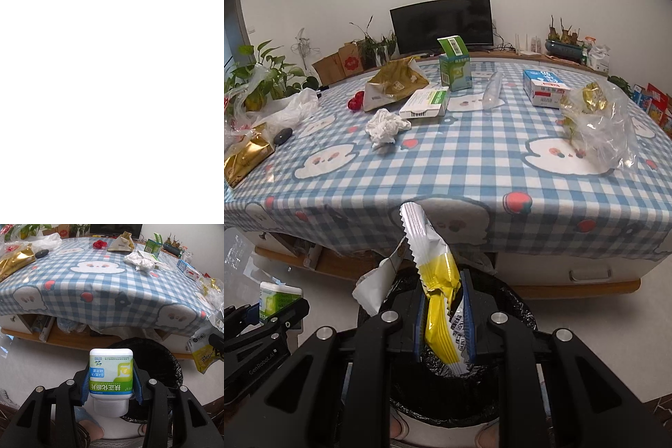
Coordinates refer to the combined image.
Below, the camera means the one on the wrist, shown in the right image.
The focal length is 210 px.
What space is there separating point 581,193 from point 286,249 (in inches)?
27.41

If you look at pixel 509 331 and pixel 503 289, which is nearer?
pixel 509 331

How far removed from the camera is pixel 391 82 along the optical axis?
1.148 ft

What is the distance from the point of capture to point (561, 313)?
0.520 meters

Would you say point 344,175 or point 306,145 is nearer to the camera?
point 344,175

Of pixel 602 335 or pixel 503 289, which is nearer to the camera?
pixel 503 289

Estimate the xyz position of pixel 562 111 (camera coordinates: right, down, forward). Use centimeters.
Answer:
(15.8, -15.4, 23.1)

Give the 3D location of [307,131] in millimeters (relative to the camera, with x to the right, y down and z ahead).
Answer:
(-320, -211, 372)

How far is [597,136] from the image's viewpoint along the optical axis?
0.172 metres

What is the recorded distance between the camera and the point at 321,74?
119.7 centimetres

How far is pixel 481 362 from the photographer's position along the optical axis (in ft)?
0.200

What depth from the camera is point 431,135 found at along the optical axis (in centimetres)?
26.5

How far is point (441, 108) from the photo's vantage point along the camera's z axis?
0.275 meters

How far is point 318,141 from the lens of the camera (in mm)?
320

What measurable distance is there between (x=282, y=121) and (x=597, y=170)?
648mm

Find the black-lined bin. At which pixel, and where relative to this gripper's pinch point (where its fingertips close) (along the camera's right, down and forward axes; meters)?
(441,407), offset (-0.010, 0.276, 0.133)

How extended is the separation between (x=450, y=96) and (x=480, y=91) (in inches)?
2.33

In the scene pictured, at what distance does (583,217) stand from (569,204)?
0.020 metres

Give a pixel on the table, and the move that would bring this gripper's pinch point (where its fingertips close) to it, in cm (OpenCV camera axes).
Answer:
(476, 165), offset (2.9, -9.8, 8.7)
